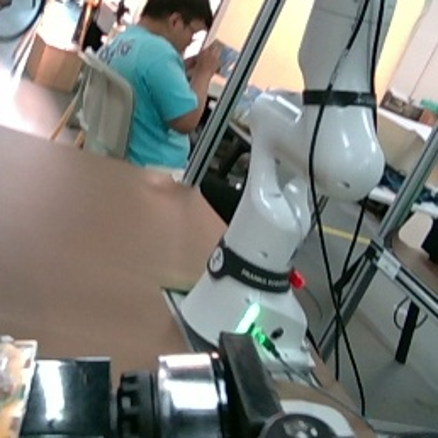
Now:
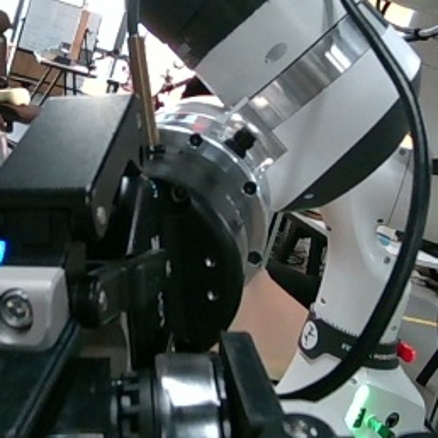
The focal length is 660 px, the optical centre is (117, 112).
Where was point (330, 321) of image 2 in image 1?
[234, 249]
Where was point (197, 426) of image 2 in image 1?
moved
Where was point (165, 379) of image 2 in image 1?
moved
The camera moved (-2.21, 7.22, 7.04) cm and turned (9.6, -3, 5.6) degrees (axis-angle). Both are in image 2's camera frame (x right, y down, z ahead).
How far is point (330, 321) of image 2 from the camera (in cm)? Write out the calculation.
In image 1: (234, 249)
Lens distortion: small
Corrected for the turn = (234, 249) rotated by (-9.6, 3, -5.6) degrees = (296, 357)
Shift in y = 357 - 321 = 36 px
Pixels from centre = 357 - 112 = 245 px
Depth = (focal length * move down - pixels from centre * move ahead) / shift = (660 * 7.22 - 245 * 7.04) / 36 = (4765.2 - 1724.8) / 36 = 3040.4 / 36 = 84.5 cm
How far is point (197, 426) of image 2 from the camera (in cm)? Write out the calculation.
In image 1: it moved, so can't triangulate
Estimated depth ~ 12.5 cm
